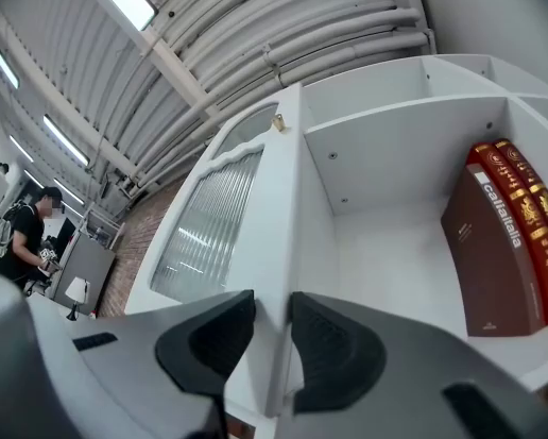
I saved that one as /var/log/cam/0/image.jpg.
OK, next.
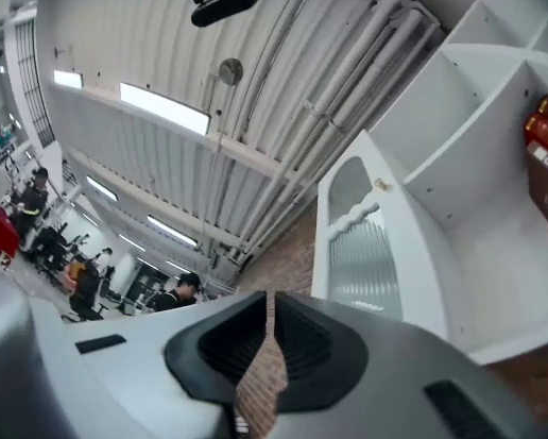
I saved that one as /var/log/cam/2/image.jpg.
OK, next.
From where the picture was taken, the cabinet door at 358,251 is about 34.4 cm away.
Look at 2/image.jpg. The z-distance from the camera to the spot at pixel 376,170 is 36.2 cm.
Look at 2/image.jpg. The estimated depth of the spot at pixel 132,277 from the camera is 468.3 cm.
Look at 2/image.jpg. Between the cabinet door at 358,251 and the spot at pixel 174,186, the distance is 305.8 cm.
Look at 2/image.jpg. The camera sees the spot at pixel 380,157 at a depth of 36.6 cm.
